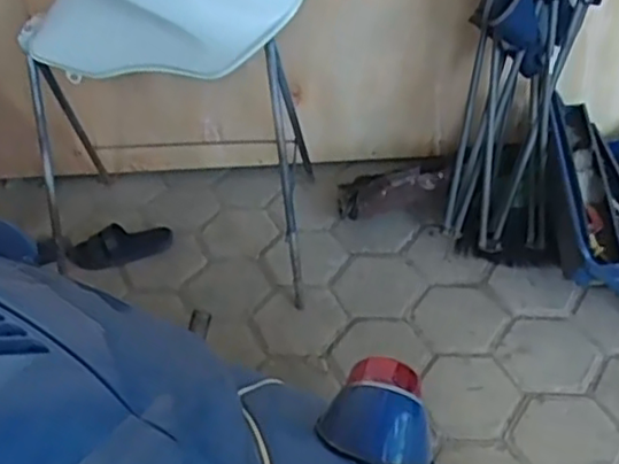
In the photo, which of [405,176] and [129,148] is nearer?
[405,176]

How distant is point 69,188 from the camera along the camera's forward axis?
214.0cm

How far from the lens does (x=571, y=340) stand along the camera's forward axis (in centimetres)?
155.2

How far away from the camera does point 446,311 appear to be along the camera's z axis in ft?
5.434

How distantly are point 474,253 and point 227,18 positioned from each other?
0.761 metres

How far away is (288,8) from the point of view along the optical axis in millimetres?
1483

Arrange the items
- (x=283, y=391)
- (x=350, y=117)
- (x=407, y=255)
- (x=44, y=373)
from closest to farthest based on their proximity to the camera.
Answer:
(x=44, y=373), (x=283, y=391), (x=407, y=255), (x=350, y=117)

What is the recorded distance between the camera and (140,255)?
1.905m

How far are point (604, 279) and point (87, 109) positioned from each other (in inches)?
51.59

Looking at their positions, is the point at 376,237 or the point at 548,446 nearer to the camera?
the point at 548,446

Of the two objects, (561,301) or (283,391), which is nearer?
(283,391)

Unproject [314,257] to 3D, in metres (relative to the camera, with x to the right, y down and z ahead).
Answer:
(0.011, 0.064, 1.876)

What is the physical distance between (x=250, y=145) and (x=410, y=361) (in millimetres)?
813

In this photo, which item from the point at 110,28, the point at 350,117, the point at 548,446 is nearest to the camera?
the point at 548,446

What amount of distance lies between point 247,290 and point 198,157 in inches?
21.63

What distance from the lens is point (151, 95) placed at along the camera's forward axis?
1.927m

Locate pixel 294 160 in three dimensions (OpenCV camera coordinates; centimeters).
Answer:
(-4.0, -19.1, 201.7)

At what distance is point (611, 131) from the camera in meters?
2.007

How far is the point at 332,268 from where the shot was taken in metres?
1.827

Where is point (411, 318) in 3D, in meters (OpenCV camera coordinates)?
(0.223, 0.189, 1.650)

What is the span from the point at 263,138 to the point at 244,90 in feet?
0.629

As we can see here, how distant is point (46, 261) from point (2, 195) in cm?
54.8

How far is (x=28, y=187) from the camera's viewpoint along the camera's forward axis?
2.186 meters
